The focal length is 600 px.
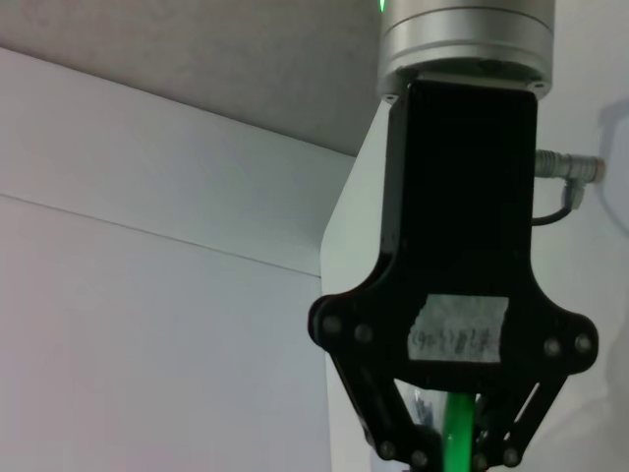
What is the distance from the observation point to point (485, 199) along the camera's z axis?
0.137 metres

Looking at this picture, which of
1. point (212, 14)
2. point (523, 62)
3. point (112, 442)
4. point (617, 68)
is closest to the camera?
point (523, 62)

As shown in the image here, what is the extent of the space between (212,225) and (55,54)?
19.55 inches

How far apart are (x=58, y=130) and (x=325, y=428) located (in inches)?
23.97

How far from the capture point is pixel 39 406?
21.58 inches

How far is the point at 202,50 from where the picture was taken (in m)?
1.059

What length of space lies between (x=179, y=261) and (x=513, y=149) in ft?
2.172

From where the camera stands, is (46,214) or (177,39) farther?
(177,39)

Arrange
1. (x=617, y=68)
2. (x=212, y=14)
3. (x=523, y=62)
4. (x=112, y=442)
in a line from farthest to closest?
1. (x=212, y=14)
2. (x=112, y=442)
3. (x=617, y=68)
4. (x=523, y=62)

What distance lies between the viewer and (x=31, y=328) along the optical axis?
2.013ft

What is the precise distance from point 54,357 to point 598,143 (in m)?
0.527

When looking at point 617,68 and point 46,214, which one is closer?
point 617,68

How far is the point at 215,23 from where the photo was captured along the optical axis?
1.032m

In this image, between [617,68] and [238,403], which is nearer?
[617,68]

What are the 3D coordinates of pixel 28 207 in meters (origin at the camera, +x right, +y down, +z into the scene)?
(-0.350, -0.038, 0.758)

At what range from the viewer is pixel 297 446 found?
0.595 meters

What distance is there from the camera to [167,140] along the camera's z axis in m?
0.988

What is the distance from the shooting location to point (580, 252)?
258 millimetres

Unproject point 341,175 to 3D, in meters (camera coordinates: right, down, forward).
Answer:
(0.061, -0.114, 1.079)

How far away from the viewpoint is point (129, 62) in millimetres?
1075

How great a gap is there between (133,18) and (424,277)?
1.029 meters

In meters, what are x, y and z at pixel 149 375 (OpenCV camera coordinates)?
(-0.161, 0.139, 0.612)

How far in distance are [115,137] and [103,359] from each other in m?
0.451
